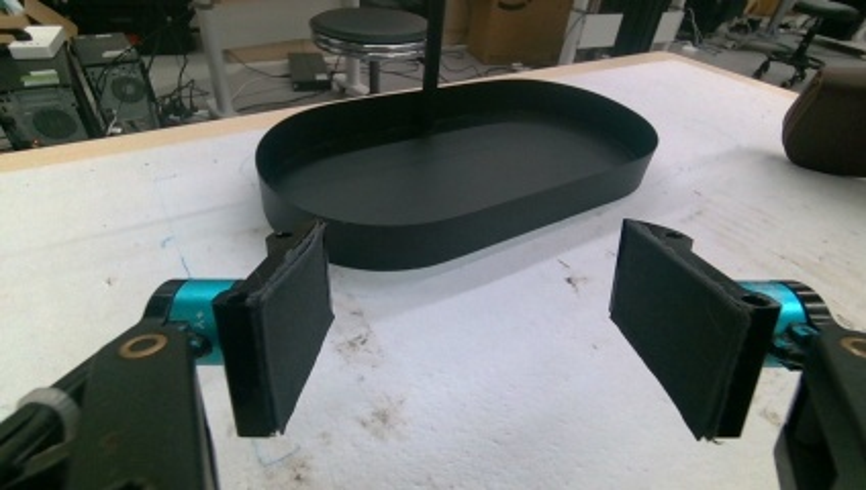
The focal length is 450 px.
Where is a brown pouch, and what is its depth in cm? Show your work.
Pixel: (826, 117)
Endpoints: (824, 68), (824, 170)
Apparent size = 170 - 68 = 102 px
Actual size ≈ 8.2 cm
Depth = focal length · actual size / apparent size = 450 · 8.2 / 102 = 36.2 cm
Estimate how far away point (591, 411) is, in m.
0.181
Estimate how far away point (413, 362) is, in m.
0.192
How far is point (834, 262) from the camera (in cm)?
27.5
